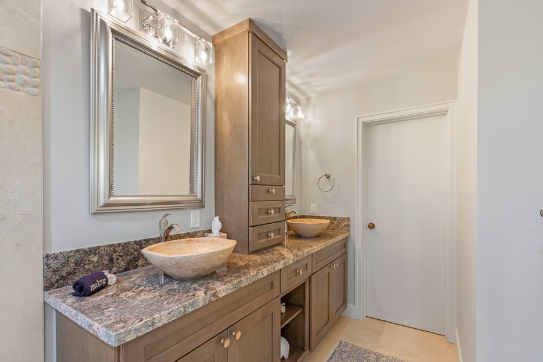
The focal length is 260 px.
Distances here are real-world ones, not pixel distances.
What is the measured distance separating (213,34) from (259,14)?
393mm

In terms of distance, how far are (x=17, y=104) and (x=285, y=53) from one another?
5.66 feet

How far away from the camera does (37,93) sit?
3.49 feet

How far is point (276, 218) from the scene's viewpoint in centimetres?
201

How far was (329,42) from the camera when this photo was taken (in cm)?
203

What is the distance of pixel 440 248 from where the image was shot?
2.45m

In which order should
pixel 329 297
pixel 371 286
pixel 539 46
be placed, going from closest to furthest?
1. pixel 539 46
2. pixel 329 297
3. pixel 371 286

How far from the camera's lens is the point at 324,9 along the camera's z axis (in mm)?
1670

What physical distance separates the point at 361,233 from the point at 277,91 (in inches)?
65.7

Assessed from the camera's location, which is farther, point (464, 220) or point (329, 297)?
point (329, 297)

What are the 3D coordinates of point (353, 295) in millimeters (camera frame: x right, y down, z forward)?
(857, 1190, 2744)

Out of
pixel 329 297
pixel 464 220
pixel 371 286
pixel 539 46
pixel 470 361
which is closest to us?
pixel 539 46

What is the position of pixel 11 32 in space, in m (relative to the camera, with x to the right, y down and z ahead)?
(-0.98, -0.56, 1.00)

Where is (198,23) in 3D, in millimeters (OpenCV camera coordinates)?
(-487, -1056, 1766)

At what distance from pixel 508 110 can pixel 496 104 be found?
60 millimetres

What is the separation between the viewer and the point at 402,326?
259 cm

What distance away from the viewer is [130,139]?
140cm

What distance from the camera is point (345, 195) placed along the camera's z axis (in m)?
2.81

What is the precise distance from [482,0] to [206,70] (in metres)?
1.60

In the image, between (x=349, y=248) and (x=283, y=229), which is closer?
(x=283, y=229)

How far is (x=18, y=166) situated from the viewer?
1.01m

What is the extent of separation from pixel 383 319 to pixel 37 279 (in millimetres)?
2837

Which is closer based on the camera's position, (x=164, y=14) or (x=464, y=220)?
(x=164, y=14)
